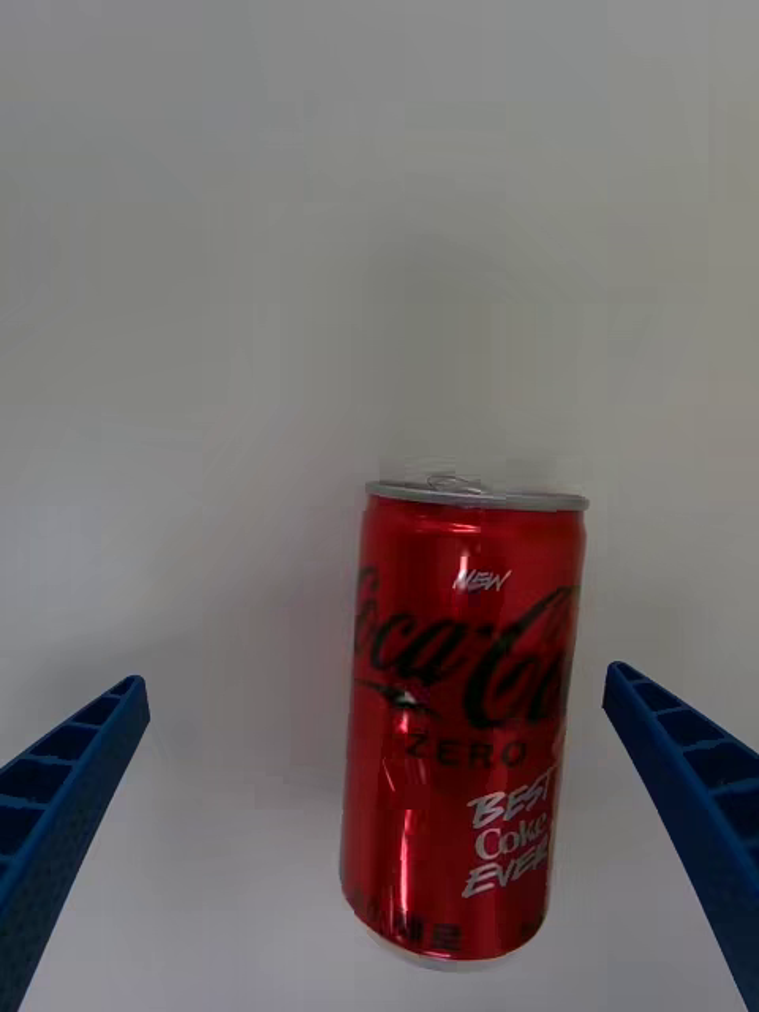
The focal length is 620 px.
Q1. To pick up the can, how wide is it across in cm? Leave out the unit.
A1. 4.8

Q2. Please, the length of the can in cm? Leave out the unit.
A2. 11.5

Q3. What's the distance to the can from the camera position in cm? Leave out the unit.
A3. 12.6

